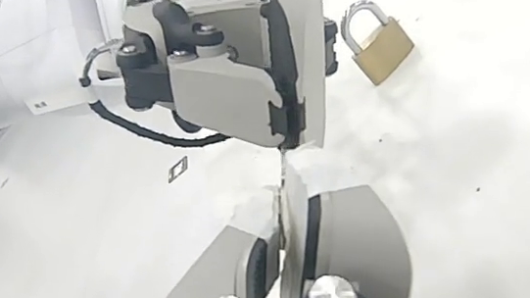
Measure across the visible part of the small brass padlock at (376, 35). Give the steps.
True span: about 4.1 cm
Edge pixels: (354, 55), (395, 20)
Span in the image = sqrt((395 - 354)^2 + (55 - 20)^2) = 54 px
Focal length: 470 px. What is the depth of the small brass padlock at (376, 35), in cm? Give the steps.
Distance from the camera = focal length * true span / span in the image = 470 * 4.1 / 54 = 35.7 cm
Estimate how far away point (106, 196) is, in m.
3.07
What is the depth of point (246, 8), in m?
0.19
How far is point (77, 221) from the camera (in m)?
3.11
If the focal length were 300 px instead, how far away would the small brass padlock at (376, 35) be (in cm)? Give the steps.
Distance from the camera = focal length * true span / span in the image = 300 * 4.1 / 54 = 22.8 cm
